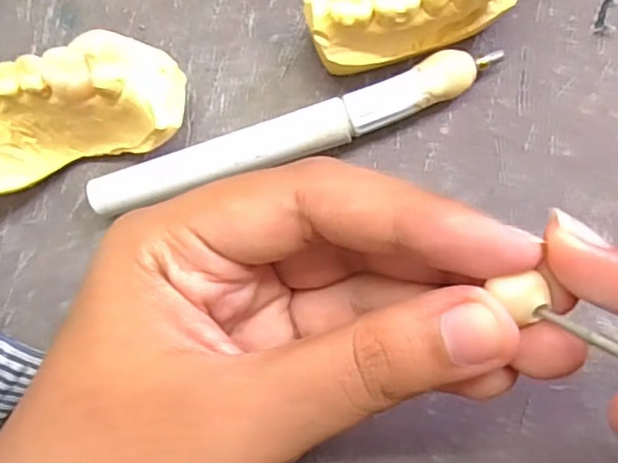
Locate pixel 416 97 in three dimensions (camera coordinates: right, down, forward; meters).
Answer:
(0.027, -0.034, 0.153)

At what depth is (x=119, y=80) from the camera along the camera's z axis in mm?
149

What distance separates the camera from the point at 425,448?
160mm

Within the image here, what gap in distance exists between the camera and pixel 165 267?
0.119m

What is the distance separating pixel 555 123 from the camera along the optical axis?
0.158 metres

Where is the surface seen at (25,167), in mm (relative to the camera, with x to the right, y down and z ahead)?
(-79, -18, 168)

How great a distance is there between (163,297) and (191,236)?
1.3cm

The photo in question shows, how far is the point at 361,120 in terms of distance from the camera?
0.505 ft

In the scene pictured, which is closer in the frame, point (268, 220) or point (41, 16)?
point (268, 220)

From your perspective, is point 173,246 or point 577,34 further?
point 577,34

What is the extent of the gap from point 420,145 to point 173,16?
80 millimetres

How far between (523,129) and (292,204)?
0.258 feet

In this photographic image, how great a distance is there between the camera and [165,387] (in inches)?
4.28

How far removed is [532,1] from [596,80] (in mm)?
27

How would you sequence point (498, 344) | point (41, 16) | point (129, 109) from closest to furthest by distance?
point (498, 344) → point (129, 109) → point (41, 16)

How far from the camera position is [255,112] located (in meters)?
0.169

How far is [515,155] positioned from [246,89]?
0.076 metres

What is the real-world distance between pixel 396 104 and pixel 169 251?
0.071 m

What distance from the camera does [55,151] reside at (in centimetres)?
16.9

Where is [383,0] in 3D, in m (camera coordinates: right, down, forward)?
(0.018, -0.055, 0.143)

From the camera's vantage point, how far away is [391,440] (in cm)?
16.1

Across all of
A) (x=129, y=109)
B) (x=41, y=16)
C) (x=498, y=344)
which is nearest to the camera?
(x=498, y=344)

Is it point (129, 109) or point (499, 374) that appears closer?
point (499, 374)
